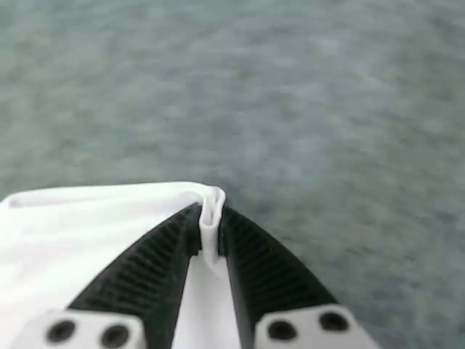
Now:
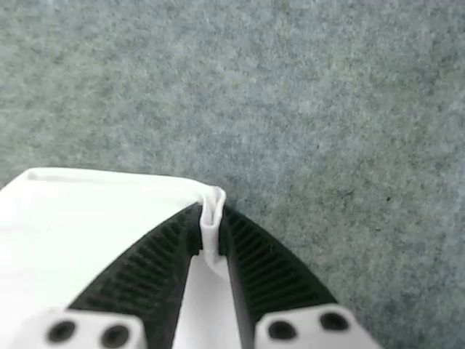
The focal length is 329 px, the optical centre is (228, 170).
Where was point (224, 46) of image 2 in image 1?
[364, 49]
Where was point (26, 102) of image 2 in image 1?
[159, 72]
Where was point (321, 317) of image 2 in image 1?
on the gripper
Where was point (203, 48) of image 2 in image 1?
[343, 47]
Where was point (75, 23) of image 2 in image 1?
out of view
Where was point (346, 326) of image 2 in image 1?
on the gripper
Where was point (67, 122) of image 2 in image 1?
[196, 100]
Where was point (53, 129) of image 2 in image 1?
[181, 105]
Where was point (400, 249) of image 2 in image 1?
out of view
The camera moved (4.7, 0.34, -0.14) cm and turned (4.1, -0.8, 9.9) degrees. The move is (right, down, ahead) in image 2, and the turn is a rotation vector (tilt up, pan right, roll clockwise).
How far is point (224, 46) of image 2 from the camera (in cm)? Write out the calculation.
Match in image 1: (364, 49)
Lens distortion: small
With the camera's turn undone = (364, 49) rotated by (-4.1, 0.8, -9.9) degrees = (345, 53)
Parallax in x = 345 - 224 = 121 px
Pixels from centre = 345 - 228 = 117 px
Depth = (focal length * move right - pixels from centre * move ahead) / parallax = (329 * 4.7 - 117 * (-0.14)) / 121 = (1546.3 - (-16.38)) / 121 = 1562.68 / 121 = 12.9 cm
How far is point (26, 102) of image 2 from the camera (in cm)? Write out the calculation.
Match in image 1: (159, 72)
Lens distortion: small
With the camera's turn undone = (159, 72) rotated by (-4.1, 0.8, -9.9) degrees = (151, 110)
Parallax in x = 151 - 26 = 125 px
Pixels from centre = 151 - 228 = -77 px
Depth = (focal length * move right - pixels from centre * move ahead) / parallax = (329 * 4.7 - (-77) * (-0.14)) / 125 = (1546.3 - 10.78) / 125 = 1535.52 / 125 = 12.3 cm
